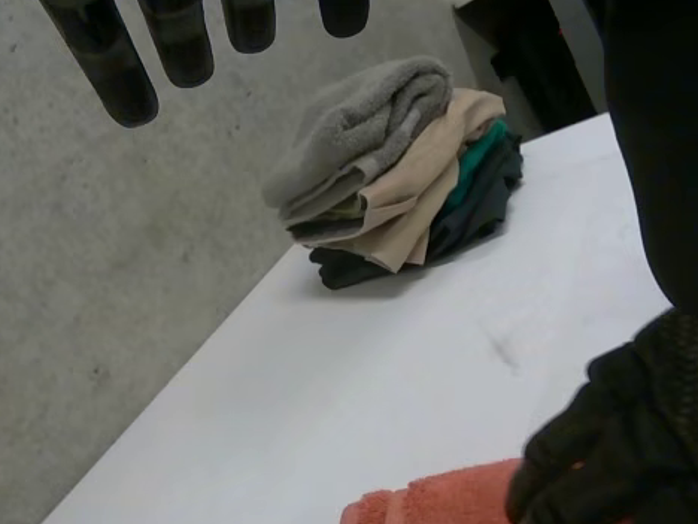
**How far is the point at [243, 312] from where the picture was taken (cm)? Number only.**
84

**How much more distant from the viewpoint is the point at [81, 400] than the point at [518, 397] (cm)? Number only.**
32

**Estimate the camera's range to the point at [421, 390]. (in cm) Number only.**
44

